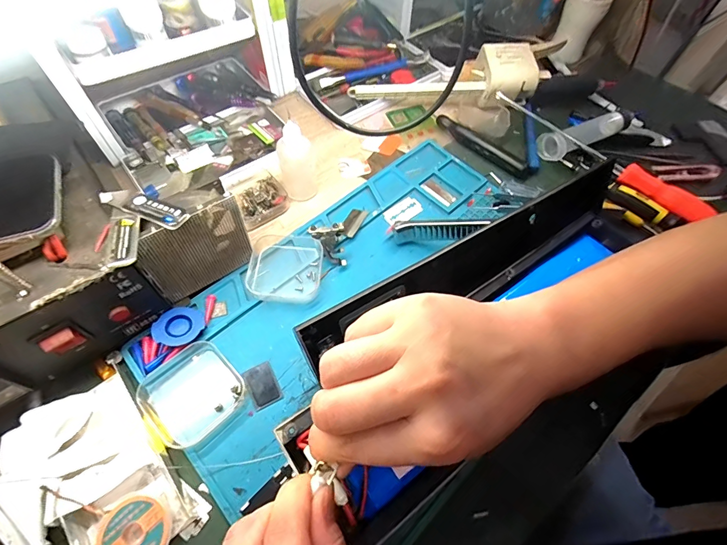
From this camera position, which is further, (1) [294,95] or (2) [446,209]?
(1) [294,95]

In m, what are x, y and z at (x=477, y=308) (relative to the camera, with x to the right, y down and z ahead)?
(0.060, 0.019, 0.190)

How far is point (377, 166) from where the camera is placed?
1.368 ft

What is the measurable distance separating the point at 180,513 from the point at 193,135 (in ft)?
1.237

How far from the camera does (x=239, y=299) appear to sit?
318 mm

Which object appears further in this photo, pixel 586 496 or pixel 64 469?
pixel 586 496

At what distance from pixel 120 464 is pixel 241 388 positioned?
8.9cm

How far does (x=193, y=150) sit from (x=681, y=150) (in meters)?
0.579

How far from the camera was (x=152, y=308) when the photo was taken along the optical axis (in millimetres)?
286

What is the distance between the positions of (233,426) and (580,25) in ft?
2.041

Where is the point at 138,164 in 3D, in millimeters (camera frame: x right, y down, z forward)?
(-247, -119, 400)

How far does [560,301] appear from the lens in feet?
0.665

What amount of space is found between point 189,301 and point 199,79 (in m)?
0.317

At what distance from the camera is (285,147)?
1.117ft

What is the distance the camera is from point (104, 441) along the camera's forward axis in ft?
0.838

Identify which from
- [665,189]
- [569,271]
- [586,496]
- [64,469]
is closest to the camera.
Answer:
[64,469]

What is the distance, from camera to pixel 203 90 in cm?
45.2

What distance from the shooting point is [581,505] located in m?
0.455

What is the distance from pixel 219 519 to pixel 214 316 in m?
0.146

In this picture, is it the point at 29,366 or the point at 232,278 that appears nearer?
the point at 29,366

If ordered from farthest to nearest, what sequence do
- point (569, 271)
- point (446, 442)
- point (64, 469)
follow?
1. point (569, 271)
2. point (64, 469)
3. point (446, 442)

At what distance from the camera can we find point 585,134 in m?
0.444

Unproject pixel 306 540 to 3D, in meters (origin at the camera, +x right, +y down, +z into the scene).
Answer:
(-0.025, 0.118, 0.160)
